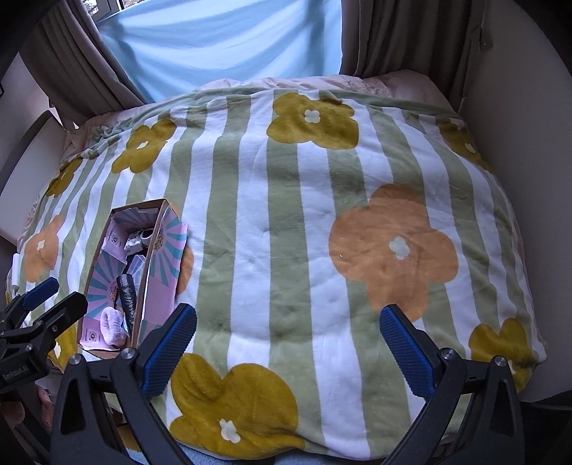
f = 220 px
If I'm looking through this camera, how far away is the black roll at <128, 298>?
roughly 31.9 cm

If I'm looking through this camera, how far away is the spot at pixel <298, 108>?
roughly 51.0 cm

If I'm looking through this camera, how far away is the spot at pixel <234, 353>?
roughly 31.6 cm

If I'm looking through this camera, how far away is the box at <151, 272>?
roughly 31.0 cm

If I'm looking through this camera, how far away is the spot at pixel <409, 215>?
roughly 39.3 cm

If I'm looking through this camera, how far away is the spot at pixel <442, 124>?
roughly 50.0 cm

